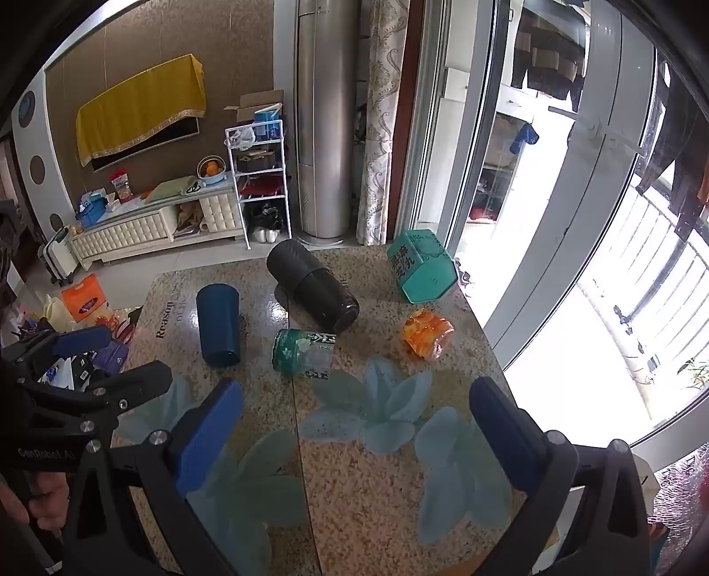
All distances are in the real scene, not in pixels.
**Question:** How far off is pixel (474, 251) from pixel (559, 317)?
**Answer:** about 1205 millimeters

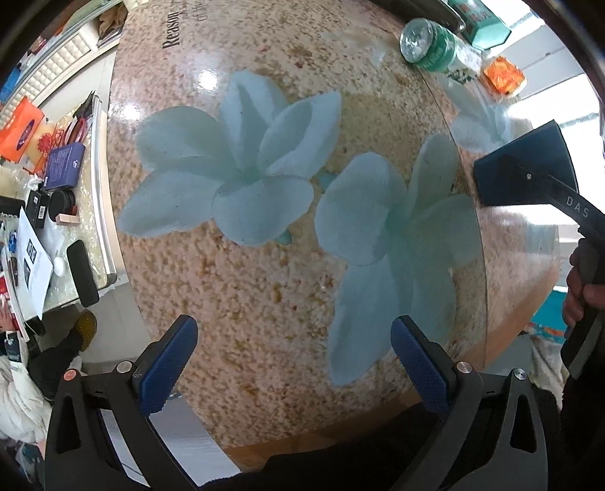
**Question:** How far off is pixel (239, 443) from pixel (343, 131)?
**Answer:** about 297 millimeters

